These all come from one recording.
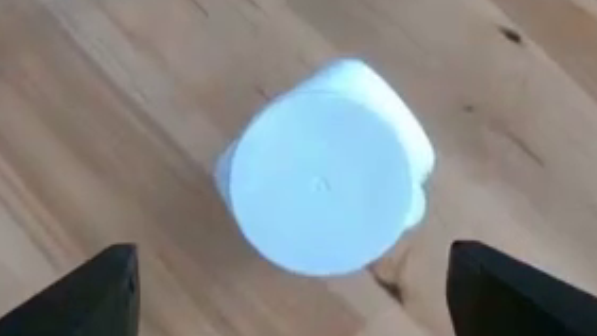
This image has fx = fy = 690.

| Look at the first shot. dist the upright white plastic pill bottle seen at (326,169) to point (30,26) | 136mm |
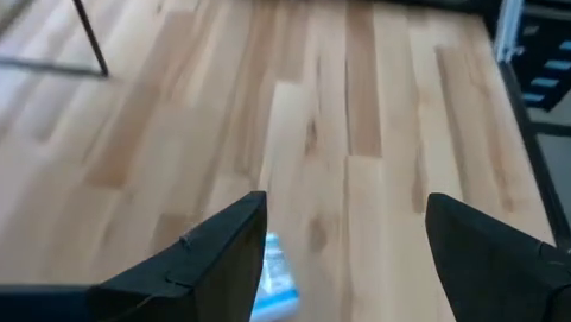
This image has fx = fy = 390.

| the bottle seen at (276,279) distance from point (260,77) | 268mm |
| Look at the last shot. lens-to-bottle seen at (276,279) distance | 310mm |
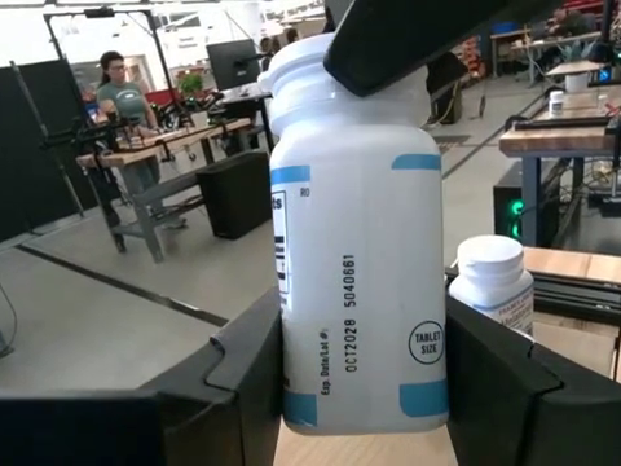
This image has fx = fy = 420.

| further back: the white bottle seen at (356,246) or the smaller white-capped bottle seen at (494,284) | The smaller white-capped bottle |
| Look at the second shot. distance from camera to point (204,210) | 383mm |
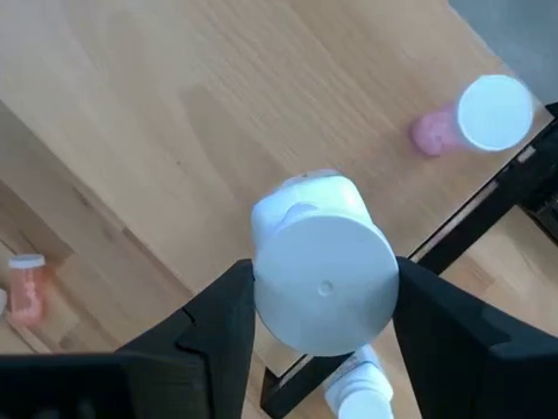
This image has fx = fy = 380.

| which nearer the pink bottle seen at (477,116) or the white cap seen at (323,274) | The white cap |
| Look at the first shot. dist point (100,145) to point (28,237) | 42mm |
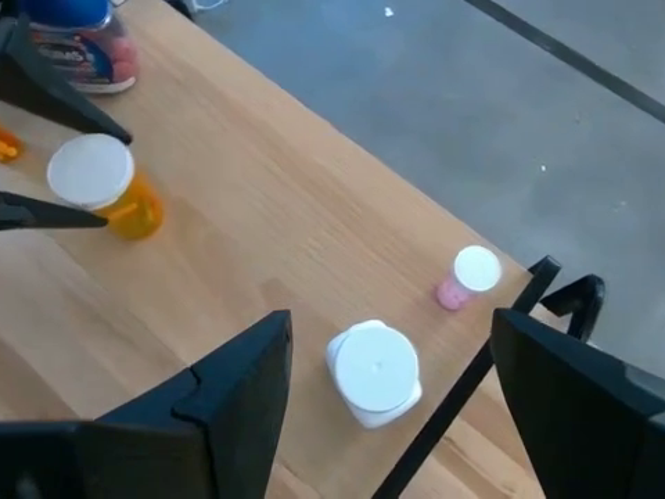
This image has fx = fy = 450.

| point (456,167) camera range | 1461mm |
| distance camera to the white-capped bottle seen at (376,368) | 206mm |
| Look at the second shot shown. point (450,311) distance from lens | 338mm |
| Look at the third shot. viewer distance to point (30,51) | 4320mm |
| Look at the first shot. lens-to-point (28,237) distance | 236mm |
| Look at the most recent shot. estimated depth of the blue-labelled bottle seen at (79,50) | 311mm |
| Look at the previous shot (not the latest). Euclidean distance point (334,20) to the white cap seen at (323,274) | 145mm |
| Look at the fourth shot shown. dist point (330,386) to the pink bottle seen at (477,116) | 245mm |
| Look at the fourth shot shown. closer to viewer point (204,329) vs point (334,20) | Point (204,329) |
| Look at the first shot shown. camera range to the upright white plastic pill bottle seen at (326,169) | 144mm |
